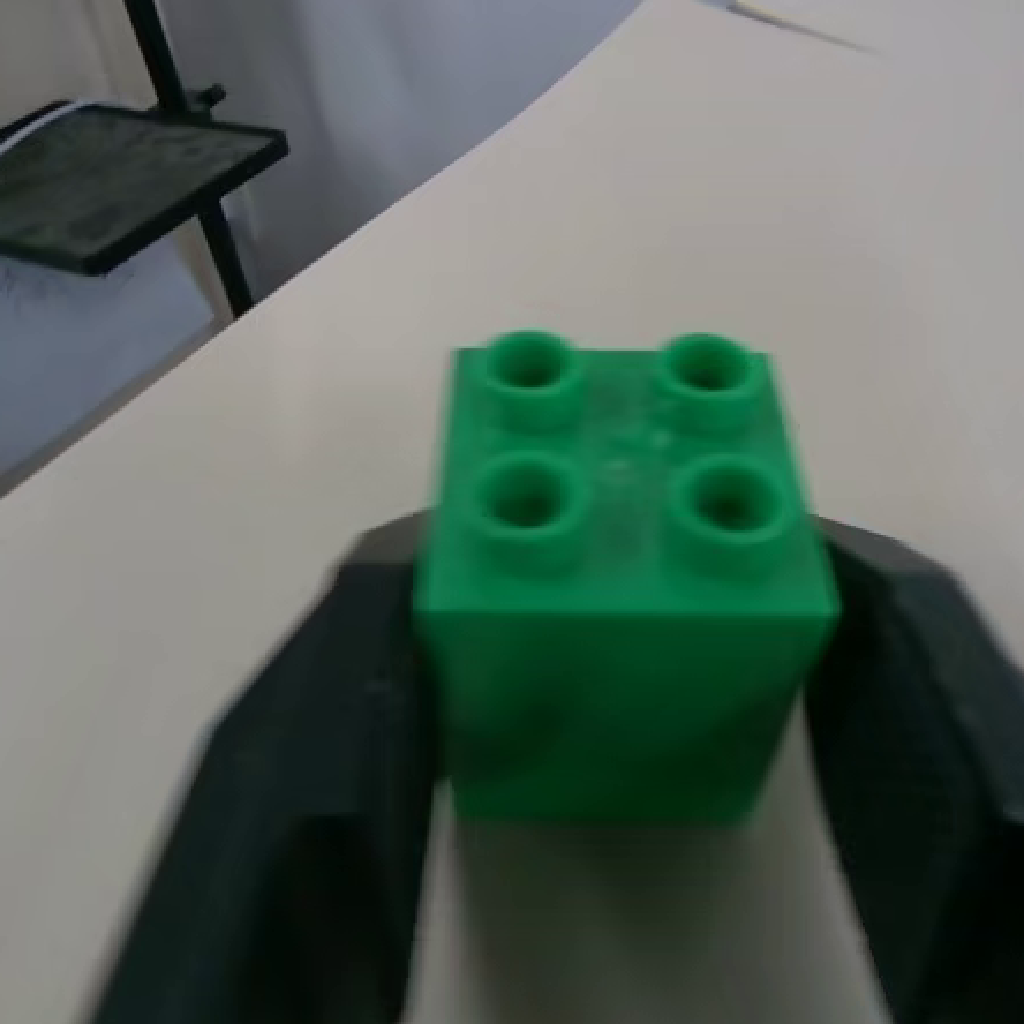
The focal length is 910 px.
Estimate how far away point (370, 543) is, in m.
0.08
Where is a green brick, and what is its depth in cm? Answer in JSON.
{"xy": [630, 596], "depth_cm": 7.0}
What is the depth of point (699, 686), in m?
0.08
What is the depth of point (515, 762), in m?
0.09
